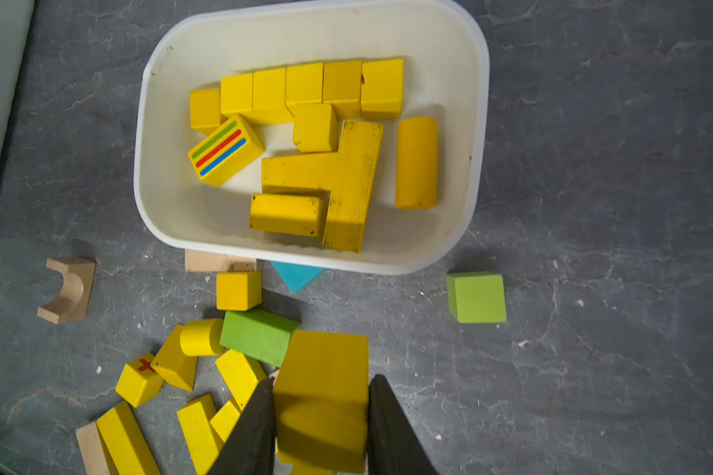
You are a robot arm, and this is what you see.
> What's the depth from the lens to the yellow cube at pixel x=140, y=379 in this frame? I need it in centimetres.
25.9 cm.
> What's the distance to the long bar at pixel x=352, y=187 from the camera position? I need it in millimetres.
216 mm.
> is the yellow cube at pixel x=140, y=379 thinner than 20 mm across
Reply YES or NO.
NO.
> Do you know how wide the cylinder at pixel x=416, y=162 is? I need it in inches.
1.1 in.
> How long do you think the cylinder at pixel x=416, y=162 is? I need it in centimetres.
6.3 cm.
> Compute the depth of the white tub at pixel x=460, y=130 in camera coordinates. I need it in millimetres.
187 mm.
